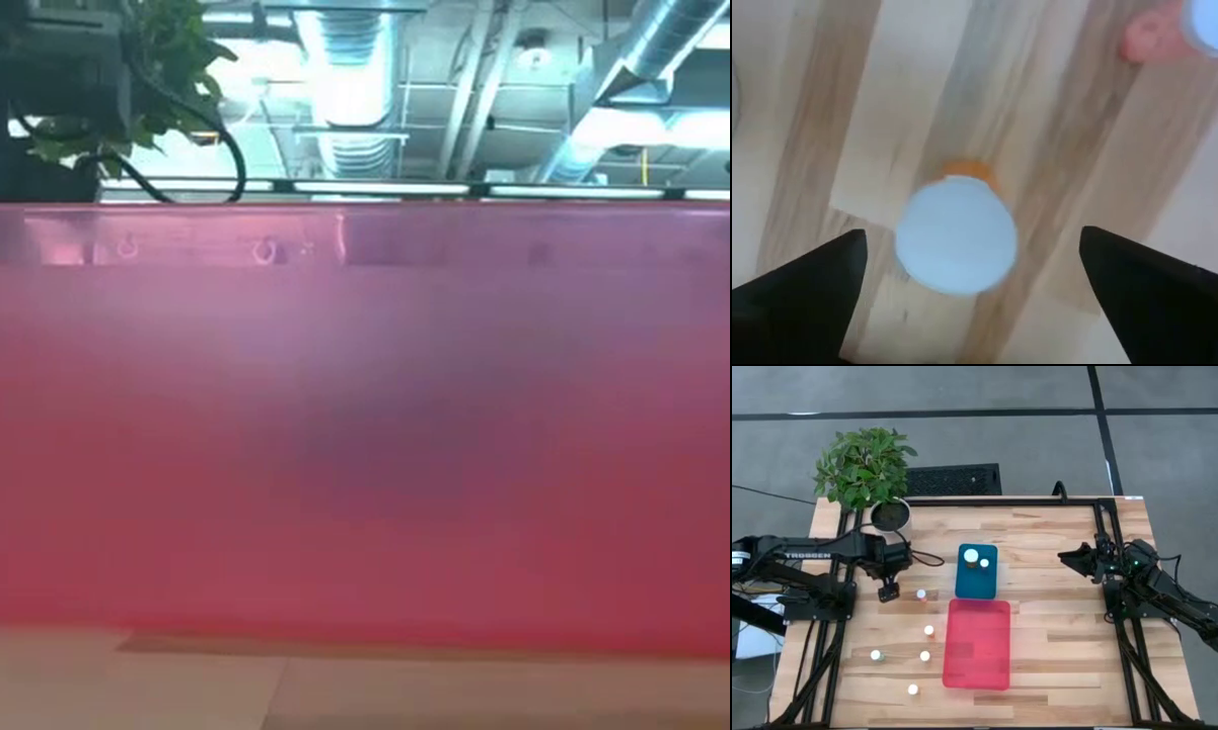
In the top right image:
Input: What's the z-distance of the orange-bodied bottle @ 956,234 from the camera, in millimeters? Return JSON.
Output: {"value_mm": 113}
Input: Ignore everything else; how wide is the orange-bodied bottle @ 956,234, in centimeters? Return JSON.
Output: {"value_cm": 4}
